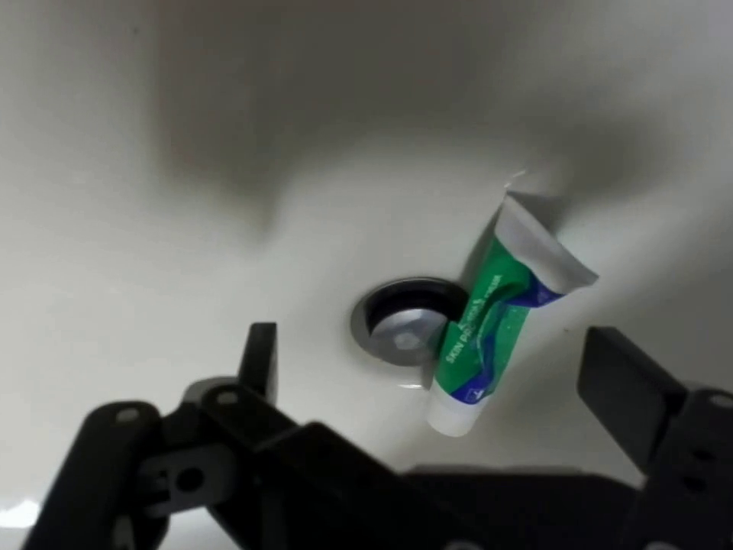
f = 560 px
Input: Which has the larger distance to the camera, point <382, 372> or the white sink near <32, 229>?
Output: Of the pair point <382, 372> and the white sink near <32, 229>, the one farther out is point <382, 372>.
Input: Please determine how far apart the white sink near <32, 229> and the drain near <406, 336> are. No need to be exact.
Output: The distance separating the white sink near <32, 229> and the drain near <406, 336> is roughly 0.14 m.
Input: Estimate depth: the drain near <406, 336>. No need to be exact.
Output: The camera depth at the drain near <406, 336> is 0.23 m.
